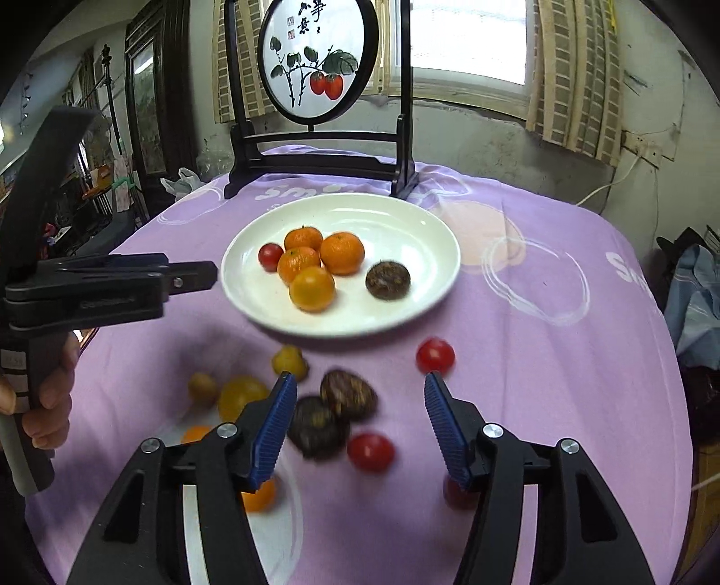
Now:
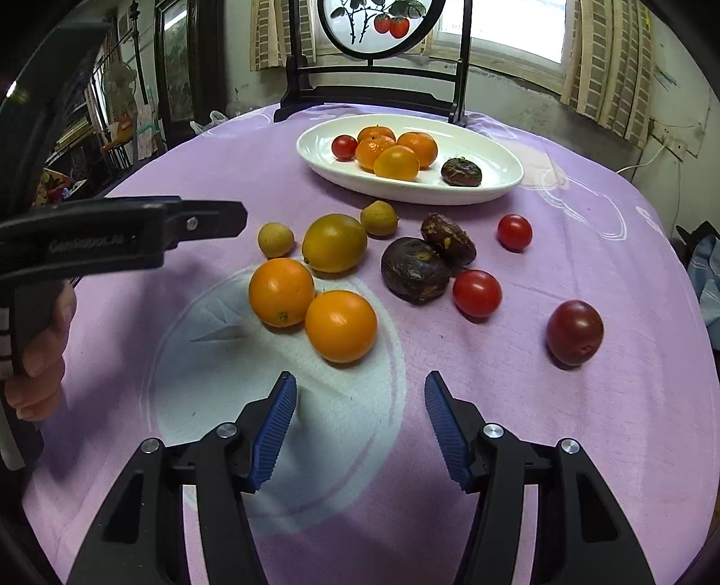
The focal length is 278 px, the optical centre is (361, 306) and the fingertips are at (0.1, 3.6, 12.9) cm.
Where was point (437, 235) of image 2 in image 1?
[328, 402]
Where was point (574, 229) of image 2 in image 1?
[517, 327]
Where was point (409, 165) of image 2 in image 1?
[323, 290]
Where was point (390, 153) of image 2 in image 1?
[304, 278]
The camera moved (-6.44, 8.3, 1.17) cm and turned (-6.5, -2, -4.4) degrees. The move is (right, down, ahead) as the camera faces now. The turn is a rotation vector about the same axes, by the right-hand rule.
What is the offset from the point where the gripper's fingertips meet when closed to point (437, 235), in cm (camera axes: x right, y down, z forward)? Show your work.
In image 1: (328, 402)
Lens distortion: small
Without the rotation = (328, 402) rotated by (6.5, 2, 4.4) degrees = (333, 365)
Parallax in y = 365 - 235 = 130 px
Pixels from centre = 365 - 306 = 59 px
Depth = (focal length * move down - pixels from centre * move ahead) / parallax = (278 * 8.3 - 59 * 1.17) / 130 = (2307.4 - 69.03) / 130 = 2238.37 / 130 = 17.2 cm
Right of the camera ≈ 4.9 cm
Down from the camera ≈ -4.6 cm
Offset = (right, down, depth) - fingertips = (4.9, -4.6, 17.2) - (0.1, 3.6, 12.9) = (4.8, -8.2, 4.3) cm
Is that point where the fingertips would close? no
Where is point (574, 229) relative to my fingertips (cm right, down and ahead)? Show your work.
In image 1: (517, 327)
Lens distortion: too large to triangulate
Estimated depth ≈ 21.7 cm
Right of the camera ≈ 22.1 cm
Down from the camera ≈ -8.0 cm
Offset = (right, down, depth) - fingertips = (22.1, -8.0, 21.7) - (0.1, 3.6, 12.9) = (22.0, -11.6, 8.8) cm
Is that point where the fingertips would close? no
